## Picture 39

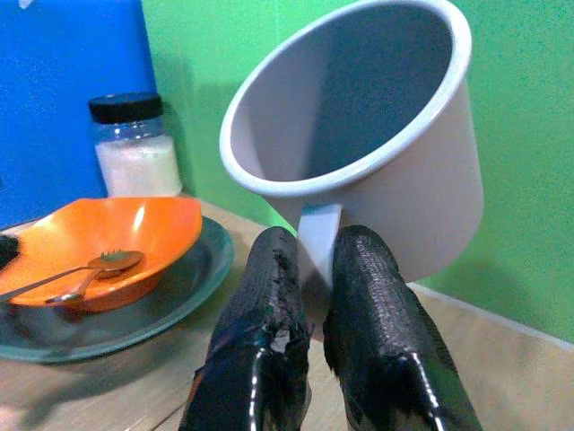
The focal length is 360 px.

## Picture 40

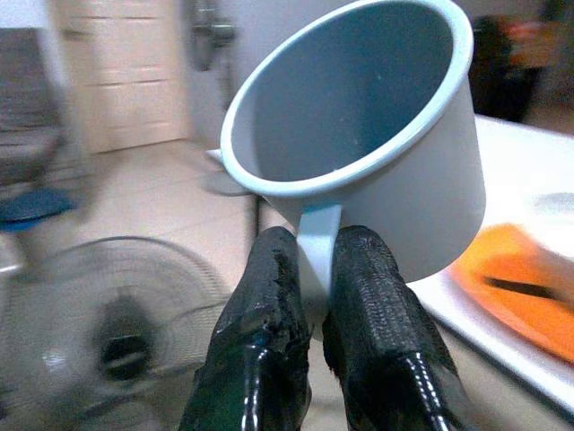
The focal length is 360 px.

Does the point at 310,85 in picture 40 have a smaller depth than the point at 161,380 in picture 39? yes
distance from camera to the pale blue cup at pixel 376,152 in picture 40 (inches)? 3.4in
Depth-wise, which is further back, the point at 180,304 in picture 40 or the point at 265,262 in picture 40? the point at 180,304 in picture 40
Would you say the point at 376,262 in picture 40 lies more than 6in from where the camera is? no
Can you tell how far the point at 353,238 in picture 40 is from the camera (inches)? 3.3in
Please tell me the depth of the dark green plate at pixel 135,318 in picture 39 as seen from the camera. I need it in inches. 12.4in
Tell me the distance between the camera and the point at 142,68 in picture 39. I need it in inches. 22.2in
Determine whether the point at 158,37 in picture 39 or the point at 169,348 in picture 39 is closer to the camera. the point at 169,348 in picture 39
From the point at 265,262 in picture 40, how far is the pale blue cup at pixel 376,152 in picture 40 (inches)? 1.4in
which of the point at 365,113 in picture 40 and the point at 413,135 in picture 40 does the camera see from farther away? the point at 365,113 in picture 40
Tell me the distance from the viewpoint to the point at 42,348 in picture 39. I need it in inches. 10.5in
